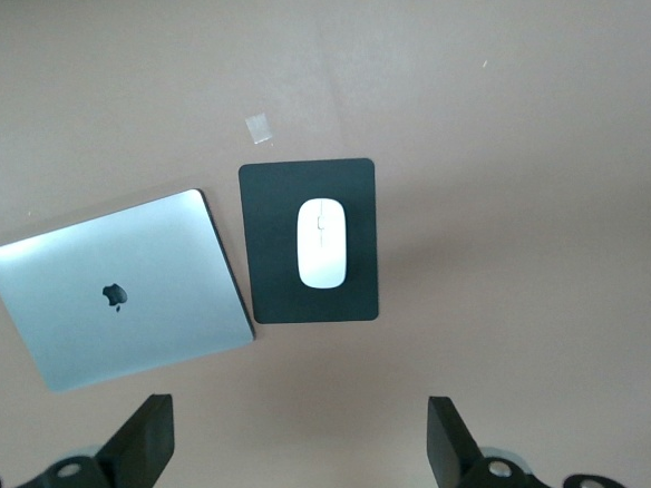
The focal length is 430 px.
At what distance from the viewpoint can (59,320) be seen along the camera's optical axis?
556 mm

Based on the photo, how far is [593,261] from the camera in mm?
527

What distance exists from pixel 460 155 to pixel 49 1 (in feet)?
1.60

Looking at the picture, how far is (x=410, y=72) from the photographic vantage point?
47.6cm

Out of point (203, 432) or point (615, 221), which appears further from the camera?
point (203, 432)

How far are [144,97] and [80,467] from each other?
47.1 centimetres

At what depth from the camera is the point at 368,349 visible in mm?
571

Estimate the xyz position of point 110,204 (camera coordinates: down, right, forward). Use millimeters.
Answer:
(-49, -264, 531)

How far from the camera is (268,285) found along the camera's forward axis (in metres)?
0.55

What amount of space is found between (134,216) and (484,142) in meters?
0.42

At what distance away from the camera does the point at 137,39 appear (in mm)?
478

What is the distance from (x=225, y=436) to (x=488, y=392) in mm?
372

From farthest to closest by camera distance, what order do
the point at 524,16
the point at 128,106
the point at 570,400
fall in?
the point at 570,400, the point at 128,106, the point at 524,16

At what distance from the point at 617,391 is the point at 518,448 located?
0.500 feet

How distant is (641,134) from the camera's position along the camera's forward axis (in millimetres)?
482

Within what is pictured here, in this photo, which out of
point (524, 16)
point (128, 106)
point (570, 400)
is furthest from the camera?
point (570, 400)

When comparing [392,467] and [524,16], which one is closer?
[524,16]

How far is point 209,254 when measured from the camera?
529mm

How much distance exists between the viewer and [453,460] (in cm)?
11.6

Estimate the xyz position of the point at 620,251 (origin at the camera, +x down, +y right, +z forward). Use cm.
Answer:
(0.9, 36.1, 52.1)

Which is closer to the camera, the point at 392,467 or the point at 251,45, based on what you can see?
the point at 251,45

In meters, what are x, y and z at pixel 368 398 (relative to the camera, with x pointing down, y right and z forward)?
(0.211, 0.059, 0.590)

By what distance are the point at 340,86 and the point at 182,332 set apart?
0.36 meters
